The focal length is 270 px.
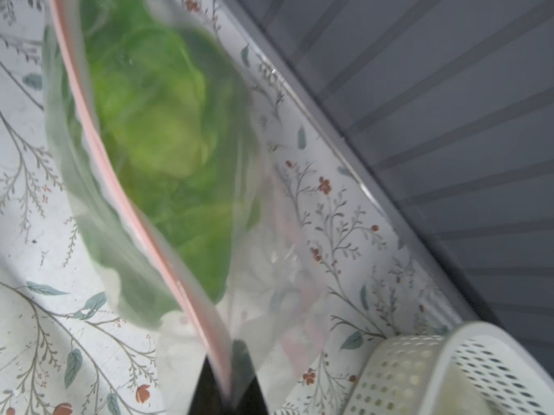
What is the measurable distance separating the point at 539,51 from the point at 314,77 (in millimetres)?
185

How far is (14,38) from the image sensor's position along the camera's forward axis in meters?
0.188

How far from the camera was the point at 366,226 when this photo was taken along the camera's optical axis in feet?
1.097

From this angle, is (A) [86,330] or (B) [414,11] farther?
(B) [414,11]

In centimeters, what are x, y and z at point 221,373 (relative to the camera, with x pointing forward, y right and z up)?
(7.5, -1.6, -4.3)

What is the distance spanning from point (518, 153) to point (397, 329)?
0.191 m

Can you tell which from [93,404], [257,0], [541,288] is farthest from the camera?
[541,288]

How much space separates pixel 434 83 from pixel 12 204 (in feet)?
1.200

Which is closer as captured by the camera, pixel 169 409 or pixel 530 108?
pixel 169 409

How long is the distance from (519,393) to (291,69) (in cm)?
37.8

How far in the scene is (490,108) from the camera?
26.8 cm

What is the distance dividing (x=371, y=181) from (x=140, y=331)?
292mm

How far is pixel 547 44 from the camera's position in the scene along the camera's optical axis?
0.741 ft

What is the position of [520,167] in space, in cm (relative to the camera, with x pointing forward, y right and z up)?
(28.4, 21.2, 3.4)

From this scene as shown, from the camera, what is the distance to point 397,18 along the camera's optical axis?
260 millimetres

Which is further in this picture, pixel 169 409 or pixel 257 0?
pixel 257 0

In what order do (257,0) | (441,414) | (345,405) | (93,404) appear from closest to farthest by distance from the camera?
(93,404) → (441,414) → (345,405) → (257,0)

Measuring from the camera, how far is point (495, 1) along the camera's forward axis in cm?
22.4

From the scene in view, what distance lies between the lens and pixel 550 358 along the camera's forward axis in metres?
0.397

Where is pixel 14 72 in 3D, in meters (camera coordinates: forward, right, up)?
(0.184, -0.209, 0.100)

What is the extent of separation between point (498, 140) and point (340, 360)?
0.775ft

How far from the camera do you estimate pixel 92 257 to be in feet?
0.617

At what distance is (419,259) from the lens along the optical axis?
37.3 centimetres
